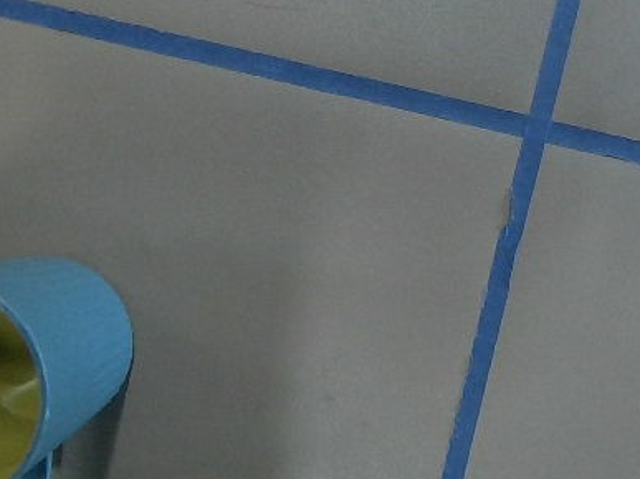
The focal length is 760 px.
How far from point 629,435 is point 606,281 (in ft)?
0.233

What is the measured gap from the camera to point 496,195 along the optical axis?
1.099 ft

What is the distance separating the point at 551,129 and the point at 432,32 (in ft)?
0.222

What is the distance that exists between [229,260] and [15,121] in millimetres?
111

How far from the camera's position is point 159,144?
345 millimetres

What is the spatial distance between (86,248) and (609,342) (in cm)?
23.8

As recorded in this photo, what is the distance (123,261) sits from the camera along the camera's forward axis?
0.349m

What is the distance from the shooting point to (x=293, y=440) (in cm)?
34.7

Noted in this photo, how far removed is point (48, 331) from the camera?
10.96 inches

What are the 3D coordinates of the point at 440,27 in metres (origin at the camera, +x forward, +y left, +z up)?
(0.334, -0.053, 0.093)

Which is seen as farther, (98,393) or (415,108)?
(415,108)

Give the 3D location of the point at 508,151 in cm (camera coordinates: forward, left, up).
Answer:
(33.4, -8.3, 3.9)

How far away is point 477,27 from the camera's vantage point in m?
0.332

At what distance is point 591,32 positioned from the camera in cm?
32.8

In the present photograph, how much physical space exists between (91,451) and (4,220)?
0.364ft

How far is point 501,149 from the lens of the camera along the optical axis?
334mm

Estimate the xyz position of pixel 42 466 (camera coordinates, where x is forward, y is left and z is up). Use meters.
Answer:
(0.325, 0.114, -0.094)

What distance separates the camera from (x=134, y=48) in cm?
34.4

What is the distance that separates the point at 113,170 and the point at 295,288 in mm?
96

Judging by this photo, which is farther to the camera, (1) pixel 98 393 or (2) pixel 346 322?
(2) pixel 346 322
